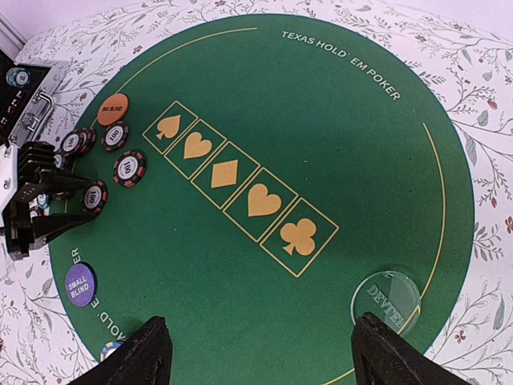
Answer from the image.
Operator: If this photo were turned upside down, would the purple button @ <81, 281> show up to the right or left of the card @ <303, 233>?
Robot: Right.
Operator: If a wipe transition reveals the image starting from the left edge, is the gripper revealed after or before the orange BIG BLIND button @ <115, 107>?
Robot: After.
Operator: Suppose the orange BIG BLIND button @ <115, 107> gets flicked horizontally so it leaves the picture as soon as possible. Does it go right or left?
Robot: Left.
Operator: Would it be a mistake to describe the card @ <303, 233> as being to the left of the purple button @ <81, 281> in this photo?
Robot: Yes.
